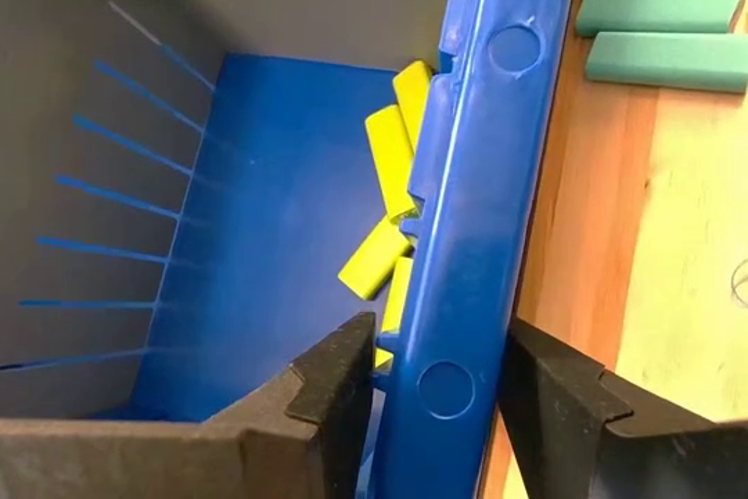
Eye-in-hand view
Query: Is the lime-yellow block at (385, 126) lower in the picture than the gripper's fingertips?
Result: no
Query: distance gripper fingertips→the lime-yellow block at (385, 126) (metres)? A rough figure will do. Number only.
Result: 0.19
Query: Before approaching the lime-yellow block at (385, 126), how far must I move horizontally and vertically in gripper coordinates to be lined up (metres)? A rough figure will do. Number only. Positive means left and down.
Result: (+0.02, -0.04)
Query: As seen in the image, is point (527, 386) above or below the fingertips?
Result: below
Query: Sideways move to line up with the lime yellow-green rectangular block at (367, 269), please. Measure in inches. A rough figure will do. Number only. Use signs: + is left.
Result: +1
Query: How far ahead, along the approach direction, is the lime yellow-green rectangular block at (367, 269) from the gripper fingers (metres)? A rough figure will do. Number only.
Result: 0.15
